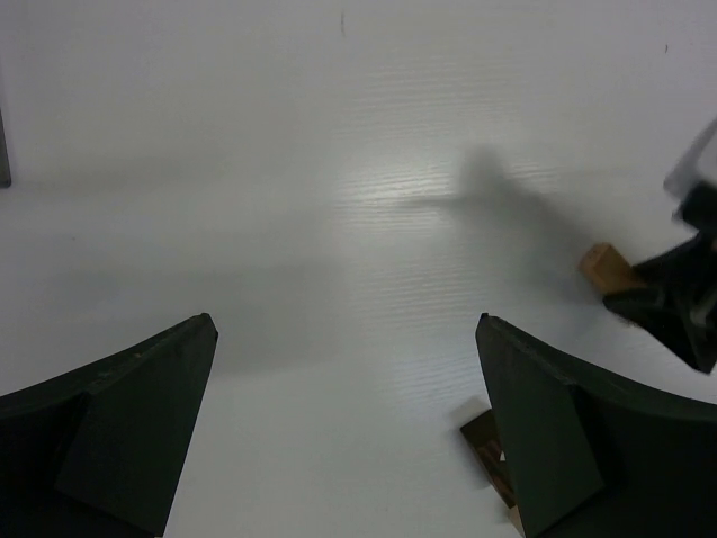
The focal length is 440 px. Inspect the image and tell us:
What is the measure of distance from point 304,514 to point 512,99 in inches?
13.01

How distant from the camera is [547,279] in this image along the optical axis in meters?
0.33

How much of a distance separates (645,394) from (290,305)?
239 millimetres

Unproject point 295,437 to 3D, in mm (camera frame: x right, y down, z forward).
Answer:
(-44, 119, 311)

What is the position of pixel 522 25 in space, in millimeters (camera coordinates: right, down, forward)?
(111, -164, 293)

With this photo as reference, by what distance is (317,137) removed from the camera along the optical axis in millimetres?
283

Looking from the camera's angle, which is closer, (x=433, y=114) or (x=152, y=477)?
(x=152, y=477)

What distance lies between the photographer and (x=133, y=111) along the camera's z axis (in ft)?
0.86

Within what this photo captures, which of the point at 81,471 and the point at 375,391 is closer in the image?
the point at 81,471

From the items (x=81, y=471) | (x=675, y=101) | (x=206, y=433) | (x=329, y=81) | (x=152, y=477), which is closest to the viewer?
(x=81, y=471)

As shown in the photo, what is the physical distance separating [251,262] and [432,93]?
0.535ft

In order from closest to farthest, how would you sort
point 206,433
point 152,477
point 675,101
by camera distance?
1. point 152,477
2. point 206,433
3. point 675,101

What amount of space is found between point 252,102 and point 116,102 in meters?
0.08

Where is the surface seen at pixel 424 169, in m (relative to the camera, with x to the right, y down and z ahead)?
(0.045, -0.067, 0.297)

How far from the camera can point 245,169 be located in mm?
278

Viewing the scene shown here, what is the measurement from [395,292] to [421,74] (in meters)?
0.14

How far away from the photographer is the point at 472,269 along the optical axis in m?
0.31

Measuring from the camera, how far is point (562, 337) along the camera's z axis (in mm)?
334

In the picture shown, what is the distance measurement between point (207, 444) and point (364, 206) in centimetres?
19.3

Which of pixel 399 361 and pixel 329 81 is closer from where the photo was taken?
pixel 329 81

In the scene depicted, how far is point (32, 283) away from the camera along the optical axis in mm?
268

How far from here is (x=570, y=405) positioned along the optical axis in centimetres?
8.2

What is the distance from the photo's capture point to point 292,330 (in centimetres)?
29.9
